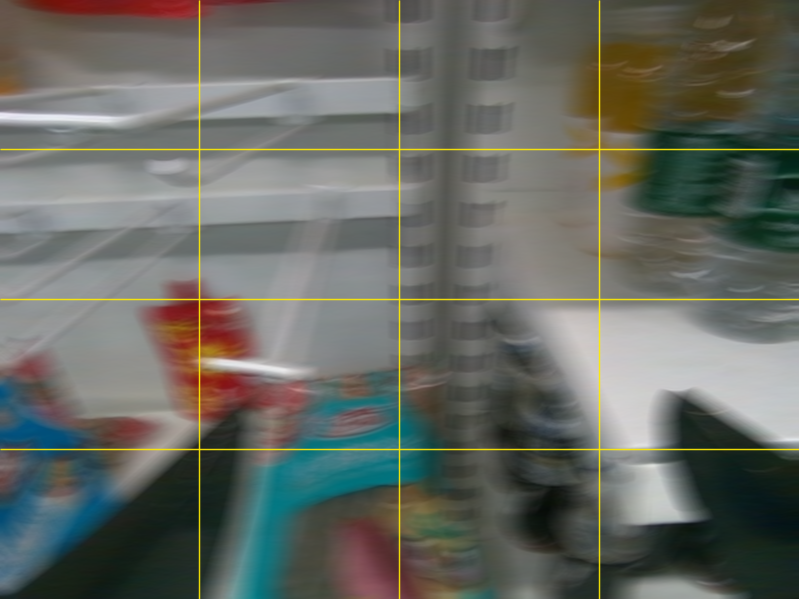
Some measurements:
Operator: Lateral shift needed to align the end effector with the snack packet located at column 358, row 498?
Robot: left by 5.7 cm
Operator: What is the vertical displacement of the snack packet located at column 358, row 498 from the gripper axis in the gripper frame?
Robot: down by 30.0 cm
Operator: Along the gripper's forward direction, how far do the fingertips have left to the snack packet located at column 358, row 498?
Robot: approx. 22.4 cm
